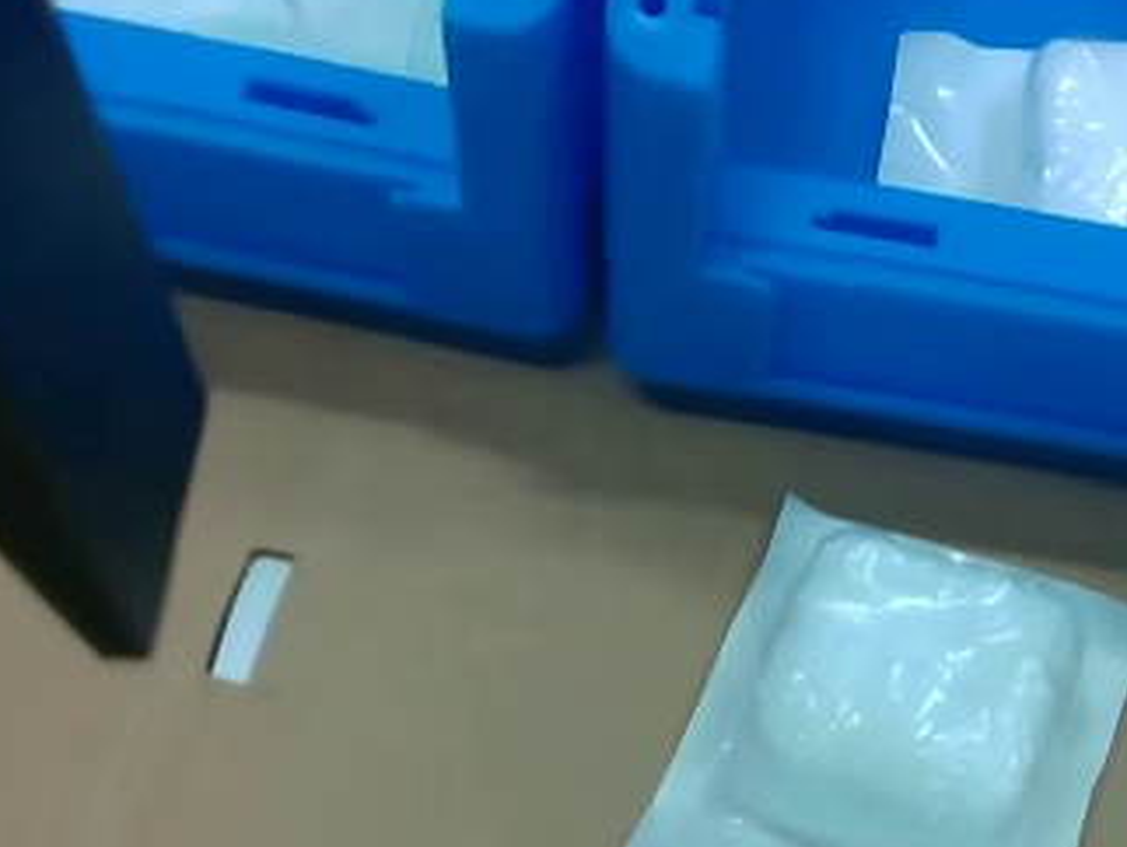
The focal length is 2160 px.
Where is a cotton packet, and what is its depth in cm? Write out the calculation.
Position in the image: (897, 740)
Edge pixels: (707, 687), (1090, 798)
Apparent size = sqrt((1090 - 707)^2 + (798 - 687)^2) = 399 px
Real size: about 6.9 cm
Depth = focal length * real size / apparent size = 2160 * 6.9 / 399 = 37.4 cm
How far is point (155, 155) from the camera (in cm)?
36.7
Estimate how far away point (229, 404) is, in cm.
40.1
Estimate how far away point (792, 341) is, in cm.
38.1
